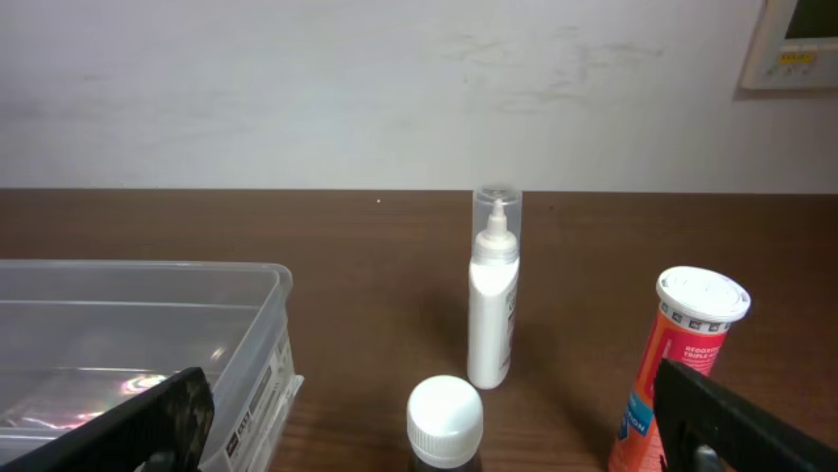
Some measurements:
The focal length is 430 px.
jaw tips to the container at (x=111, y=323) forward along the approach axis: 19 centimeters
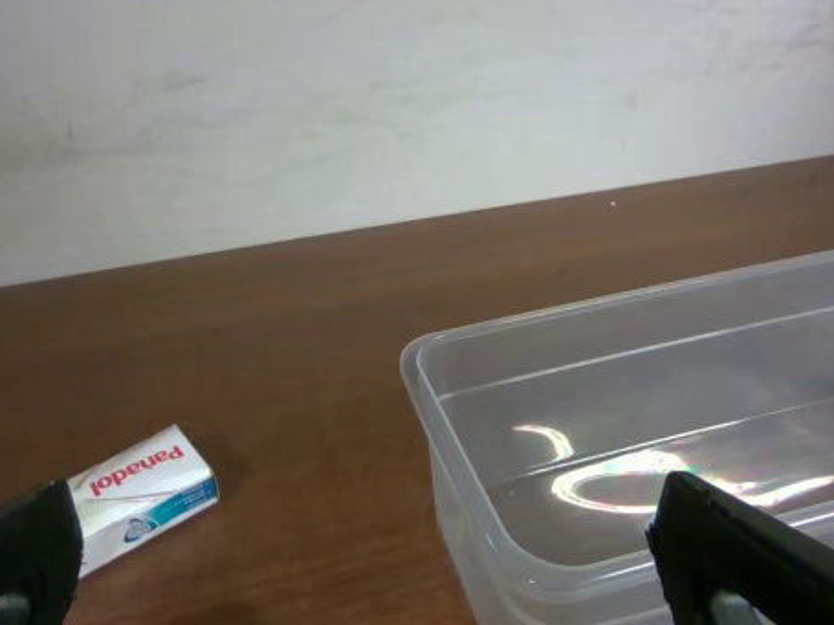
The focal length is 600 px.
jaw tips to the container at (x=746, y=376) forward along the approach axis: 20 centimeters
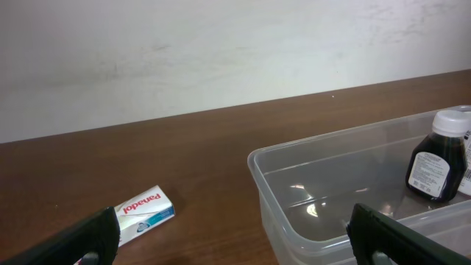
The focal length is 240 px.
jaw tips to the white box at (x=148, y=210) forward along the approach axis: 15 centimeters
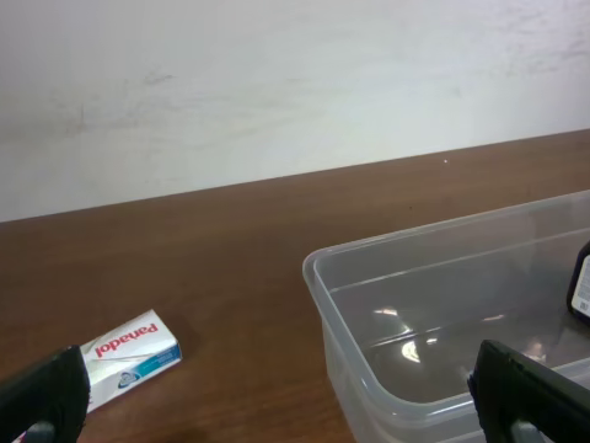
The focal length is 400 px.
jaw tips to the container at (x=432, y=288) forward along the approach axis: 18 centimeters
